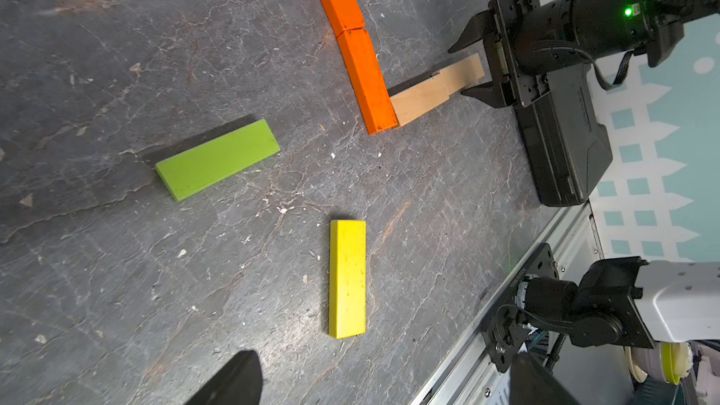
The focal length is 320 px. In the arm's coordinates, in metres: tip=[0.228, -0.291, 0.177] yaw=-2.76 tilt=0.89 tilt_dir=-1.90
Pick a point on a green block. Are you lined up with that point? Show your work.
Green block: pixel (204, 165)
Where the gripper would land if lowered straight down: (235, 300)
Gap right in the picture ≈ -0.028 m
Gap up in the picture ≈ 0.082 m
Picture right, in the arm's axes = (cos(yaw), sin(yaw)) = (cos(-2.76), sin(-2.76)) = (-0.928, -0.372)
Picture up, in the arm's axes = (-sin(yaw), cos(yaw)) = (0.372, -0.928)
Move = gap right × picture right + gap up × picture up = -0.028 × (-0.928, -0.372) + 0.082 × (0.372, -0.928) = (0.056, -0.066) m
Goal = tip + move = (0.228, -0.291) + (0.056, -0.066) = (0.284, -0.357) m
Length of the move = √(0.056² + (-0.066)²) = 0.087 m
Lined up (within 0.02 m)? 0.087 ≥ 0.02, so no
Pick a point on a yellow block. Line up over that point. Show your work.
Yellow block: pixel (348, 231)
Where the gripper would land if lowered straight down: (235, 300)
Gap right in the picture ≈ 0.082 m
Gap up in the picture ≈ 0.046 m
Picture right, in the arm's axes = (cos(yaw), sin(yaw)) = (cos(-2.76), sin(-2.76)) = (-0.928, -0.372)
Picture up, in the arm's axes = (-sin(yaw), cos(yaw)) = (0.372, -0.928)
Move = gap right × picture right + gap up × picture up = 0.082 × (-0.928, -0.372) + 0.046 × (0.372, -0.928) = (-0.059, -0.073) m
Goal = tip + move = (0.228, -0.291) + (-0.059, -0.073) = (0.169, -0.364) m
Length of the move = √((-0.059)² + (-0.073)²) = 0.094 m
Already lined up (within 0.02 m)? 0.094 ≥ 0.02, so no
